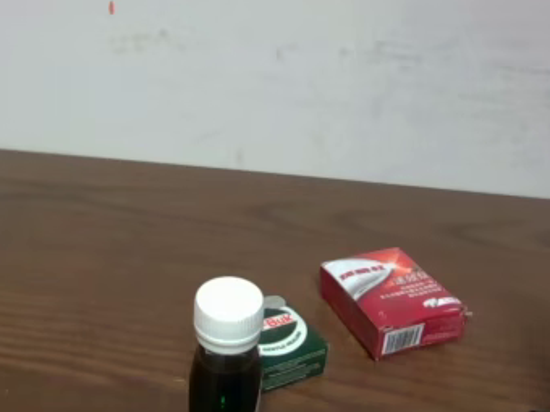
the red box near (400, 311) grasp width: 0.076 m.
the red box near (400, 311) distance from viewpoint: 0.351 m.
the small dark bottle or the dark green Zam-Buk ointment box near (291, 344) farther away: The dark green Zam-Buk ointment box.
